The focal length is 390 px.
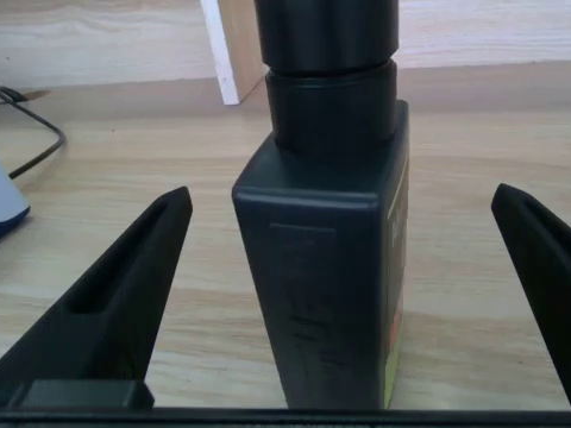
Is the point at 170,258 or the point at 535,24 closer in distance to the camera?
the point at 170,258

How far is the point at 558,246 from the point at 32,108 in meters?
0.601

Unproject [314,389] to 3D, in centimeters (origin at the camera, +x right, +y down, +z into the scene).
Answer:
(0.9, 5.4, 12.0)

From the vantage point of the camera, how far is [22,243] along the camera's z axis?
0.272m

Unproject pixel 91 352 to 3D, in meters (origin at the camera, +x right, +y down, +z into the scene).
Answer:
(-0.034, 0.024, 0.071)

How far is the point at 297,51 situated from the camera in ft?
0.262

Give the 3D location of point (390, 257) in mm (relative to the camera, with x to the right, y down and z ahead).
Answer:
(25, 10, 91)

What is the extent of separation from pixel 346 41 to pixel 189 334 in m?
0.155

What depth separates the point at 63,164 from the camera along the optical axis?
14.51 inches

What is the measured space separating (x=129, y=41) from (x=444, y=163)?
44.1 centimetres

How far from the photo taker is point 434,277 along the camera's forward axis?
0.191 metres

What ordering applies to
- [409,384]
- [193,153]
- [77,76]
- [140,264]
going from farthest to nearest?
[77,76], [193,153], [409,384], [140,264]

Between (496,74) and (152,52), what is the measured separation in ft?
1.372

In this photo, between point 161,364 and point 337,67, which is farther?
point 161,364

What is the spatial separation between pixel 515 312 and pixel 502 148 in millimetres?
159

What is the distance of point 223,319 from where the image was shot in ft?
0.632

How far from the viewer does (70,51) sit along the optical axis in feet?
1.818

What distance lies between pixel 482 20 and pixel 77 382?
18.30 inches

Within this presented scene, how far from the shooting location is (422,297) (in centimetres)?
18.3

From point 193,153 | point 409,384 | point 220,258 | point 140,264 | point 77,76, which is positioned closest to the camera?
point 140,264

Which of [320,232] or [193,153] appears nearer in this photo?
[320,232]

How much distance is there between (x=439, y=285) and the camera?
0.186 m

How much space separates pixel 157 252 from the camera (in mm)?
98
